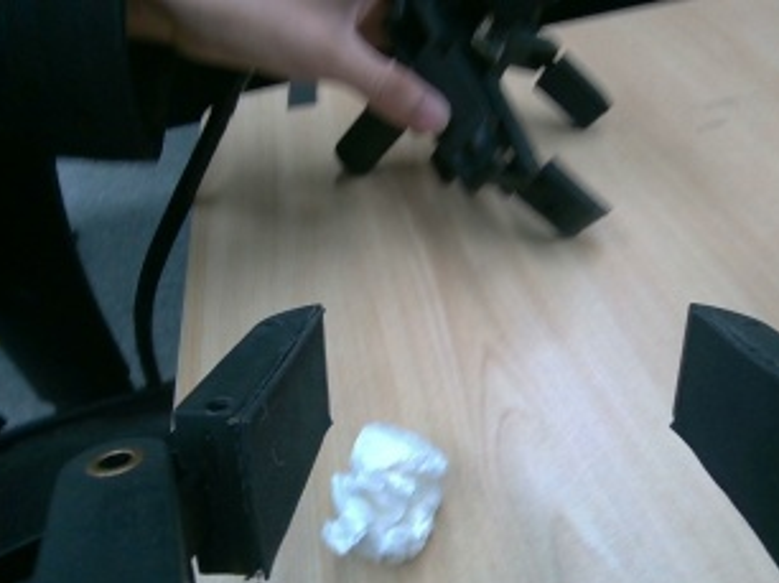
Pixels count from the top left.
The range from the camera to the crumpled paper ball is 7 in.
